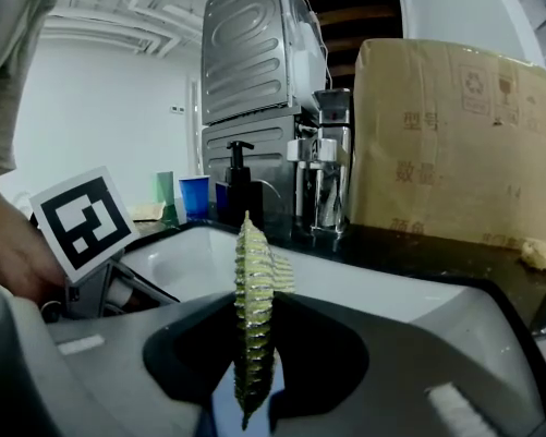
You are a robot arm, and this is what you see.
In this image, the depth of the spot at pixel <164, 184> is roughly 36.8 cm.
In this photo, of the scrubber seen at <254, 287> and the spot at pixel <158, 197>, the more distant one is the spot at pixel <158, 197>.
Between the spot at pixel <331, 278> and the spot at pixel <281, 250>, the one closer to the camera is the spot at pixel <331, 278>.
